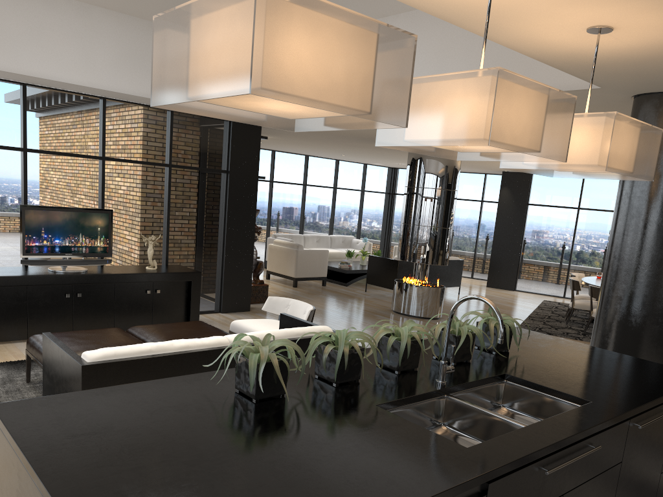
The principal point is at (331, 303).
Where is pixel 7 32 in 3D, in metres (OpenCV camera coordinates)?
(-3.13, -2.62, 5.51)

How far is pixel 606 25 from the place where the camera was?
8.90ft

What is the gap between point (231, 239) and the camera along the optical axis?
8.22 m

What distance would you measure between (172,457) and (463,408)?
4.13 feet

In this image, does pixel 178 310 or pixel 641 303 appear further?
pixel 178 310

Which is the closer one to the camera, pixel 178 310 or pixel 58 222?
pixel 58 222

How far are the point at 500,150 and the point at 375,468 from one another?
141 cm

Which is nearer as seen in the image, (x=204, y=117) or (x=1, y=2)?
(x=1, y=2)

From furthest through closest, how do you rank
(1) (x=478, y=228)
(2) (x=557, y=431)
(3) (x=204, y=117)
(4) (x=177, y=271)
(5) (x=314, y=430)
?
(1) (x=478, y=228) → (3) (x=204, y=117) → (4) (x=177, y=271) → (2) (x=557, y=431) → (5) (x=314, y=430)

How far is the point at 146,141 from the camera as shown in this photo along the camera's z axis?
7246 millimetres

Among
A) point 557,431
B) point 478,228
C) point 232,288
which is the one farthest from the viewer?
point 478,228

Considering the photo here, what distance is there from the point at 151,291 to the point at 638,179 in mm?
5519

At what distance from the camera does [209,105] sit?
1.82 m

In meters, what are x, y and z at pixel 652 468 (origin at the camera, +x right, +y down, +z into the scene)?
(1.52, 0.78, 2.71)

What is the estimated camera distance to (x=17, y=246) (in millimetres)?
6524

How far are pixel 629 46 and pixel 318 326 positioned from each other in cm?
275

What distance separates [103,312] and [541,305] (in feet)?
27.8

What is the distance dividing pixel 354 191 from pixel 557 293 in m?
5.67

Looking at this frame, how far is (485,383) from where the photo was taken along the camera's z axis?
2637mm

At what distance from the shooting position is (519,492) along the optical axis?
185cm

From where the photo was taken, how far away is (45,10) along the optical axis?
568 cm

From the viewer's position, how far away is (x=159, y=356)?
3.59m

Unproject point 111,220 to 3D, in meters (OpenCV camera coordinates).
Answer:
(-2.57, -0.96, 6.68)
